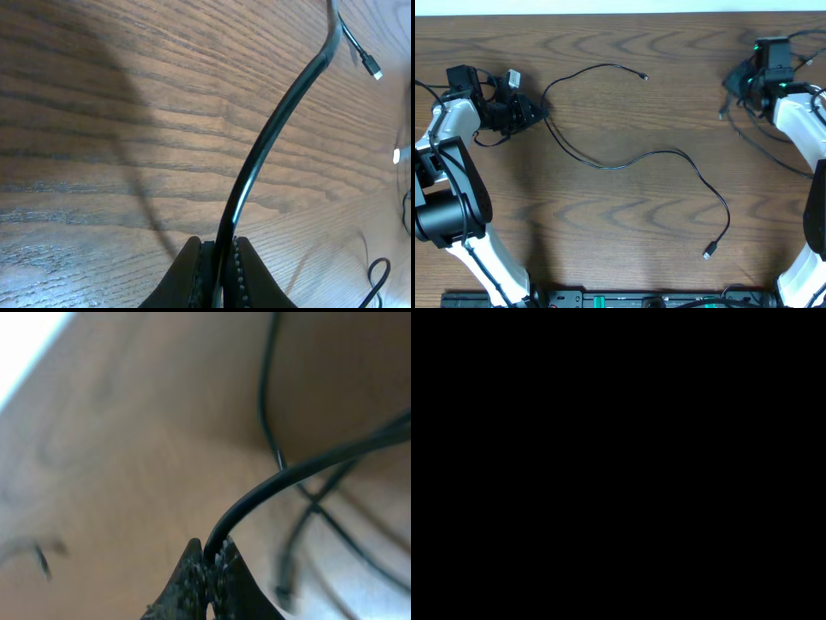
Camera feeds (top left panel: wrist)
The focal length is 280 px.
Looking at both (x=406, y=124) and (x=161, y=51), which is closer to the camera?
(x=161, y=51)

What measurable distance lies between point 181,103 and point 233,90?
0.132ft

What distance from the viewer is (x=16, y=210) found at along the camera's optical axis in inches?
4.04

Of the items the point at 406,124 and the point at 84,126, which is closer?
the point at 84,126

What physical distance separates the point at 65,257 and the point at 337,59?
10.57 inches

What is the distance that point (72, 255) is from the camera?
11.7 centimetres

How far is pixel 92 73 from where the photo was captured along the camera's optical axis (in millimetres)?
115

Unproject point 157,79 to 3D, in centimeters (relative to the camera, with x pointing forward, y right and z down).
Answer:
(13.5, -2.3, -3.6)

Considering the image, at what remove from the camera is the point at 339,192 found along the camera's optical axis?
0.292 metres

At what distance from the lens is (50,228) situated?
0.110 metres

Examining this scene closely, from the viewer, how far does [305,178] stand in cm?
23.9

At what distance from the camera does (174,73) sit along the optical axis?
0.464 ft

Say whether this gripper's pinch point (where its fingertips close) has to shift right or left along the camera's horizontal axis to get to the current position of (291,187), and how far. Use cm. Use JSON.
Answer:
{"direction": "right", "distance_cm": 6.7}

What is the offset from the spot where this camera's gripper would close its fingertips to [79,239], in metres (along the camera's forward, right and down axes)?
(0.023, -0.056, 0.002)

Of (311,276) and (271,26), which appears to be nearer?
(271,26)

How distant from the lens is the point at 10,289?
10.4 centimetres

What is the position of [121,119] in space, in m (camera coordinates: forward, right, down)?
(0.125, -0.037, -0.015)

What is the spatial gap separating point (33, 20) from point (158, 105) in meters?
0.058

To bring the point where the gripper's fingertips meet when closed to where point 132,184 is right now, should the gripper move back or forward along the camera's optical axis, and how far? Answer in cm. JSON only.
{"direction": "forward", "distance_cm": 3.7}

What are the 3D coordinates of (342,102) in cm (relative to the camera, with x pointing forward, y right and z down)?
(27.6, 14.0, -5.2)

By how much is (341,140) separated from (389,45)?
0.187 meters

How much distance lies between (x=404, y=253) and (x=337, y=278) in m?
0.340

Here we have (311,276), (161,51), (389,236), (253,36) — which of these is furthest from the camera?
(389,236)

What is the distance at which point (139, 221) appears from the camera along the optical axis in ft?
0.446

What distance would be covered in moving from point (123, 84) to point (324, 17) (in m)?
0.199

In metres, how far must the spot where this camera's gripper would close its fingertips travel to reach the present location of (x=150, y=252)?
0.058

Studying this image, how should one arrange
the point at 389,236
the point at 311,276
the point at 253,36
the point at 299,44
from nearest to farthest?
the point at 253,36 < the point at 299,44 < the point at 311,276 < the point at 389,236
